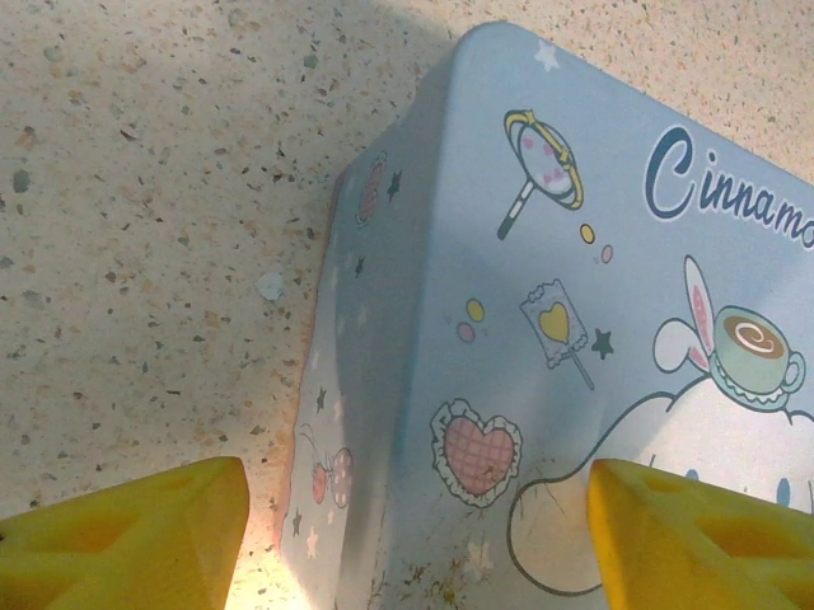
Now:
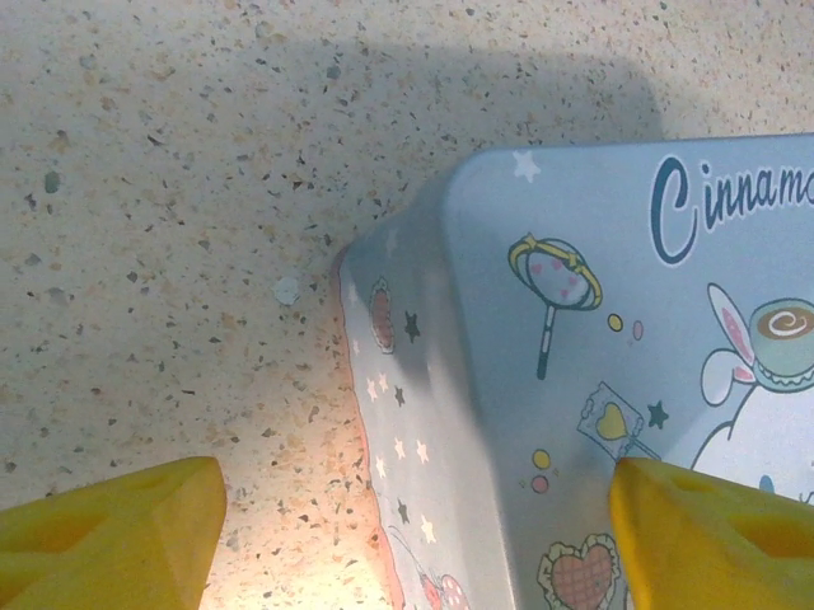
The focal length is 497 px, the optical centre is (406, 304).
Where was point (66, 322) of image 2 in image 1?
[43, 325]
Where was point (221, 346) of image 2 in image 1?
[206, 344]
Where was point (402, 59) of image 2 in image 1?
[381, 46]
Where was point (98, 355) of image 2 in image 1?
[78, 358]
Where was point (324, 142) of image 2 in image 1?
[304, 134]
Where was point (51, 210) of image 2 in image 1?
[22, 210]
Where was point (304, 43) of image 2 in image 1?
[280, 31]
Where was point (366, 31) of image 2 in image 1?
[343, 17]
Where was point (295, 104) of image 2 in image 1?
[273, 95]
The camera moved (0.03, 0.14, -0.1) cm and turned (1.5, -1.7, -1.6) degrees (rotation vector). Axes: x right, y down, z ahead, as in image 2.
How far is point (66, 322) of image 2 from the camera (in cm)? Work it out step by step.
Same point in image 1: (43, 325)
Lens distortion: small
Without the rotation = (43, 325) rotated by (-1.5, 1.7, 1.6) degrees = (64, 328)
Shift in y = 328 − 322 = 6 px, too small to triangulate
Estimated depth ≈ 12.1 cm
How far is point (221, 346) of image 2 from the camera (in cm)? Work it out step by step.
Same point in image 1: (206, 344)
Lens distortion: small
Without the rotation = (206, 344) rotated by (-1.5, 1.7, 1.6) degrees = (221, 351)
Shift in y = 351 − 346 = 5 px, too small to triangulate
Estimated depth ≈ 13.5 cm
